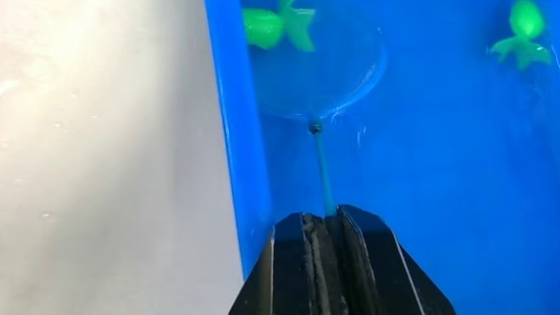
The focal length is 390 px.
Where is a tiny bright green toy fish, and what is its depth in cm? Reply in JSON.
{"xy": [526, 18], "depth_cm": 17.6}
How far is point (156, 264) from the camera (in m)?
0.153
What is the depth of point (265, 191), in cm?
9.7
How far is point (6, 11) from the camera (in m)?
0.171
